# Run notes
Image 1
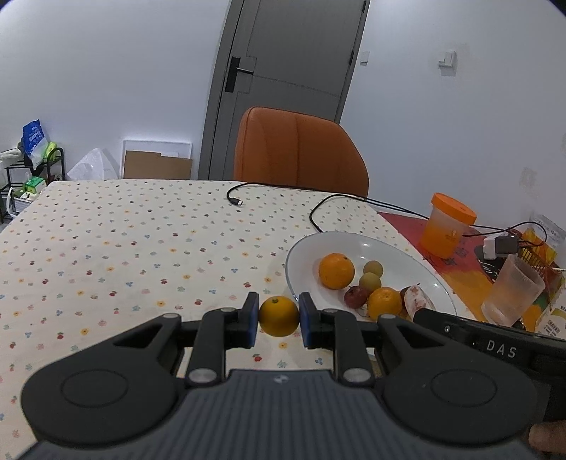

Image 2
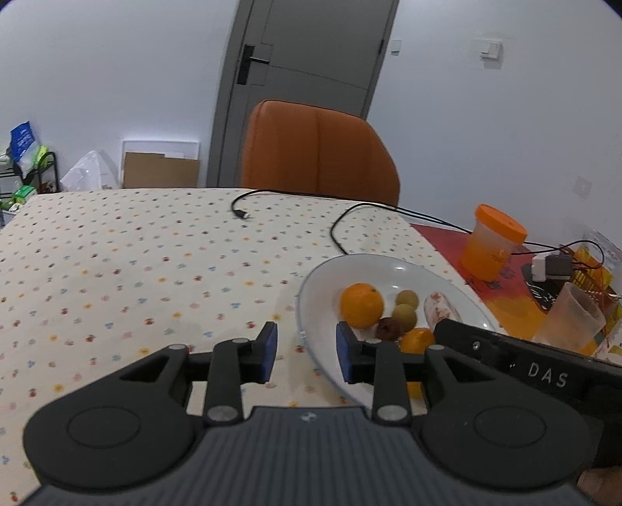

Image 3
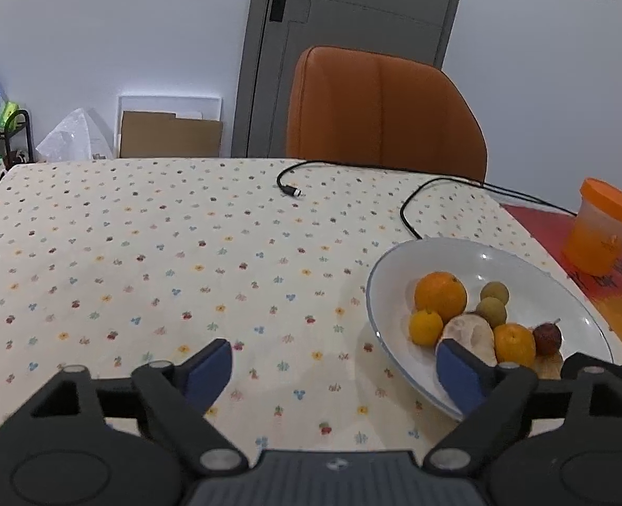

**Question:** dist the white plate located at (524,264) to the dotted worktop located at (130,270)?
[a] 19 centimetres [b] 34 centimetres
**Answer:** b

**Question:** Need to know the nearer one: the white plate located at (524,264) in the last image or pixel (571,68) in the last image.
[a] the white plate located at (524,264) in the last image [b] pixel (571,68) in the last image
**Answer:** a

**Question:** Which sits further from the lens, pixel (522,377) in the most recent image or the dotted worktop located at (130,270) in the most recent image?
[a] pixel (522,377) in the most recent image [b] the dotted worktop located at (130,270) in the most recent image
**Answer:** b

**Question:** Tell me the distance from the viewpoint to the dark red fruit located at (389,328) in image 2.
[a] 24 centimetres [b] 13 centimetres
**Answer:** a

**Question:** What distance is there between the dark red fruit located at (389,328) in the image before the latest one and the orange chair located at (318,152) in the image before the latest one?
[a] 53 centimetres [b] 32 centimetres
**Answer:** a

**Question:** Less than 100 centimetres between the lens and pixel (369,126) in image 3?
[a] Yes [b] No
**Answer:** a

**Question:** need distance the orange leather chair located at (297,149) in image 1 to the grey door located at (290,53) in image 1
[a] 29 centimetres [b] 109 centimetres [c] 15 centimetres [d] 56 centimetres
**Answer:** b

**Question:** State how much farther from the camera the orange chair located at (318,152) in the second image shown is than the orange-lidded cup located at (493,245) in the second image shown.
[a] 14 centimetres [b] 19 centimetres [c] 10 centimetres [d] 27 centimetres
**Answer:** d

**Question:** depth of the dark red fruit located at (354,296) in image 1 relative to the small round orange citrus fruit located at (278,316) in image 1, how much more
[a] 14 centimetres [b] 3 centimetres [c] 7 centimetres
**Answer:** a

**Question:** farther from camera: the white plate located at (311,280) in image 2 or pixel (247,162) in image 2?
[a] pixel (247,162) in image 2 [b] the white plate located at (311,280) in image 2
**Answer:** a

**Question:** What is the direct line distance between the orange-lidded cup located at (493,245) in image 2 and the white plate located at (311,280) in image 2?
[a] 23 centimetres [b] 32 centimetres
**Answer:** b

